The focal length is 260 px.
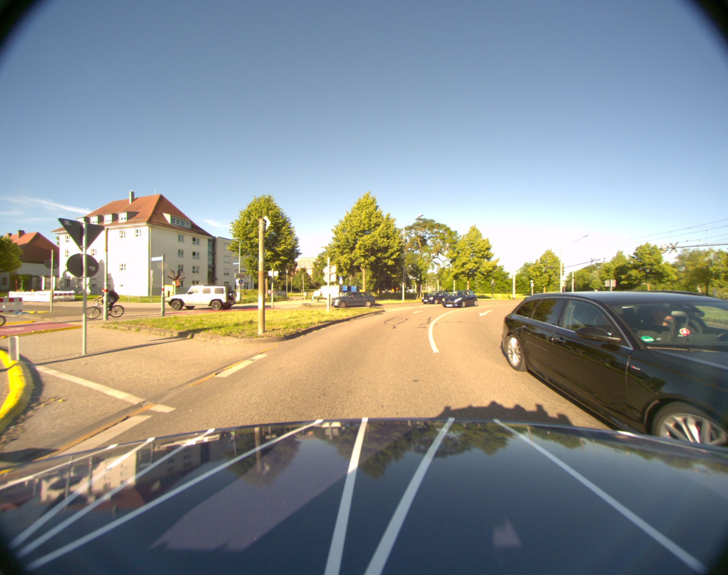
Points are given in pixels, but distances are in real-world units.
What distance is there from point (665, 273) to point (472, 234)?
30.6 meters

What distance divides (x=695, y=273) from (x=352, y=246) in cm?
6142

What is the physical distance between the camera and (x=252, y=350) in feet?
23.3

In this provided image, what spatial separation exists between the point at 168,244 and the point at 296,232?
2950cm

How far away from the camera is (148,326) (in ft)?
33.9

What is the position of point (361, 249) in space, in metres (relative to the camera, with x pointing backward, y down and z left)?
(-25.03, -4.03, 0.42)

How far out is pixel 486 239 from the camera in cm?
3882

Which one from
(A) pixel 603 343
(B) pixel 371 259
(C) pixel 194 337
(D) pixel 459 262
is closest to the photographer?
(A) pixel 603 343

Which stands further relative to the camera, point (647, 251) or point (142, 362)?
point (647, 251)

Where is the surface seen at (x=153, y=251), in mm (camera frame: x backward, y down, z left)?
(-41151, -6247, 34179)

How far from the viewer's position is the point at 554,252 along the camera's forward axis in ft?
168

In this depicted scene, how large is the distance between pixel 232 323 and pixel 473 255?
37723 mm

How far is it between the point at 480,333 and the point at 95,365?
37.2 ft

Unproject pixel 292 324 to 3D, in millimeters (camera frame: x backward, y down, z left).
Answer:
(-11062, 1465, 3157)

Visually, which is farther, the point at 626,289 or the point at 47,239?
the point at 47,239

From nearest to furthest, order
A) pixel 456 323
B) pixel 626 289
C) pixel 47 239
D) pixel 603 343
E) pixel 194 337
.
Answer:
pixel 603 343
pixel 194 337
pixel 456 323
pixel 626 289
pixel 47 239

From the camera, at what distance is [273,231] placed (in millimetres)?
26812

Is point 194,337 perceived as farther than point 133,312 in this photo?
No

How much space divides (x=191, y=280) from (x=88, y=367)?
49.2 meters

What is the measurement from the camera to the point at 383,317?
16.8 meters

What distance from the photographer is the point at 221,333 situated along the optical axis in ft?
28.3

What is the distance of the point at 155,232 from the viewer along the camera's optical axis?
41356 millimetres

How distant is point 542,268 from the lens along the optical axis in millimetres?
50611
